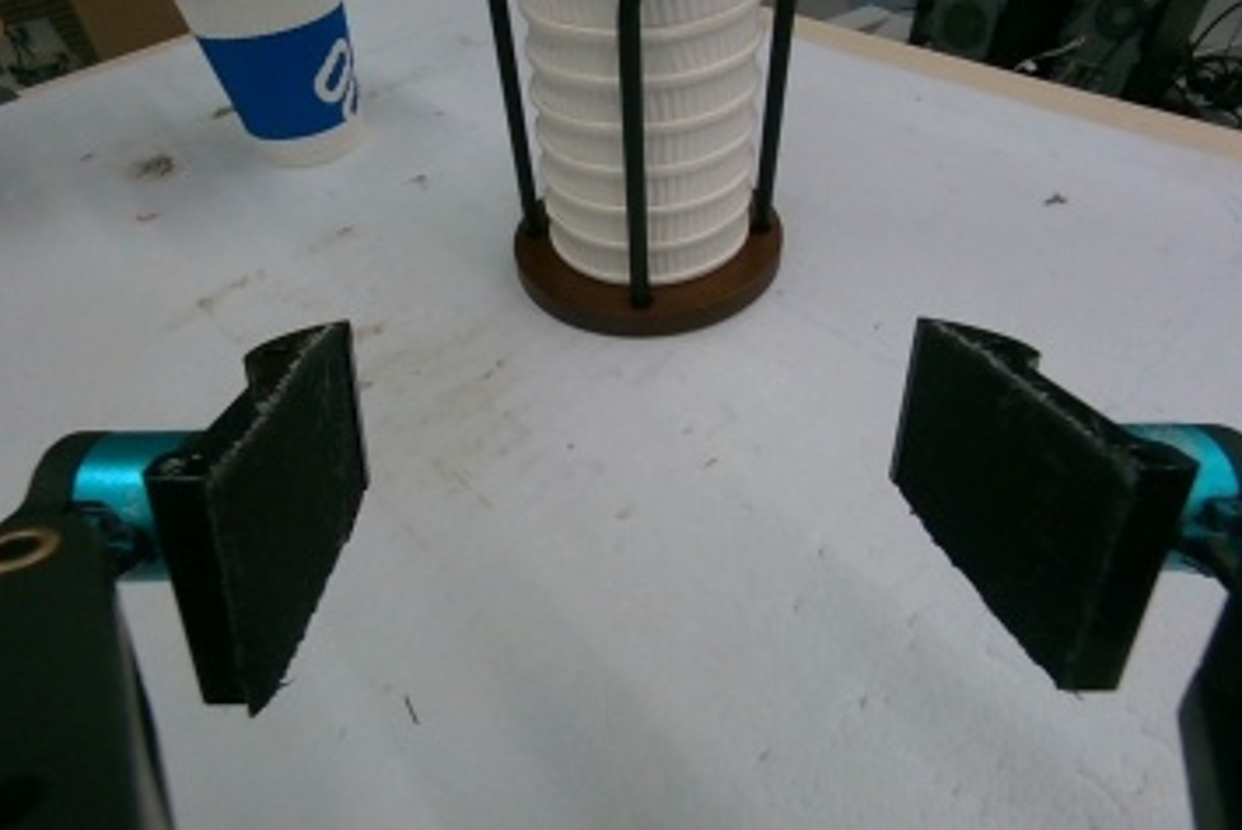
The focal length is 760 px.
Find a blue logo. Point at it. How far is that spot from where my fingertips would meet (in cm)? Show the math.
Where the fingertips would meet: at (630, 452), depth: about 11.2 cm
Blue logo: at (285, 71), depth: about 35.7 cm
Forward = object depth - fingertip depth = 35.7 - 11.2 = 24.5 cm
Right of the fingertips: about -14.3 cm
Down from the fingertips: about -16.5 cm
Distance = sqrt(forward^2 + right^2 + down^2) = sqrt(24.5^2 + (-14.3)^2 + (-16.5)^2) = 32.8 cm
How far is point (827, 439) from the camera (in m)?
0.24
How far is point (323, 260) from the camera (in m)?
0.33
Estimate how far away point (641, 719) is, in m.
0.18
